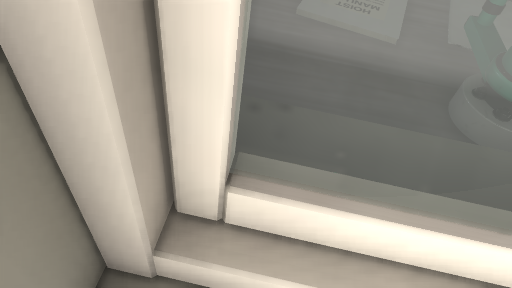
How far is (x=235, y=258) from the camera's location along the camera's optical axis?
0.812ft

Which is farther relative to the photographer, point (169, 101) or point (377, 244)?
point (377, 244)

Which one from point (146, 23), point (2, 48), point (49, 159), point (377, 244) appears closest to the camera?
point (2, 48)

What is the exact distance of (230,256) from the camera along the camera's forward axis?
0.248 meters

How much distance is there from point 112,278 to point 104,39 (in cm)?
20.7

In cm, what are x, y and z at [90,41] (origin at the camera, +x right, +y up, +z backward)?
(-5.4, 3.3, -11.8)

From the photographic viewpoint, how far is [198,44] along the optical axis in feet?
0.499

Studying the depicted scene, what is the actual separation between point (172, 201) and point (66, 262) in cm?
7.9

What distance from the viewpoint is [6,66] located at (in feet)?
0.440

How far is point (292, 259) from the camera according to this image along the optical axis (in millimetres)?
252

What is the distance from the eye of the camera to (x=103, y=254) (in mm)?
252

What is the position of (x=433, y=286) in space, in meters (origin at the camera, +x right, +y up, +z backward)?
(0.123, -0.098, -0.250)

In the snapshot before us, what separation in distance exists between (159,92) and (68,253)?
0.111 m

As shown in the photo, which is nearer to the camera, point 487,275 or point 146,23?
point 146,23

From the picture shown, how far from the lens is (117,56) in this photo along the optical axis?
0.436 feet

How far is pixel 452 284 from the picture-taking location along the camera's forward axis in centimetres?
25.3

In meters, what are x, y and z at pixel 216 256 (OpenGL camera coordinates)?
(-0.027, -0.077, -0.247)

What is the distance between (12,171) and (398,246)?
0.222 m

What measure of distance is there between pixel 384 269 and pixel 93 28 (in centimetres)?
23.5

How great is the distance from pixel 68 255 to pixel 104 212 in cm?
3.7

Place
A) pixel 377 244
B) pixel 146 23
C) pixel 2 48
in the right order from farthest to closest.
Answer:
1. pixel 377 244
2. pixel 146 23
3. pixel 2 48

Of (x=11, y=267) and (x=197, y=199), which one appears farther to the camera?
(x=197, y=199)

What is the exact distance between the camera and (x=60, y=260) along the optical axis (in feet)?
0.671
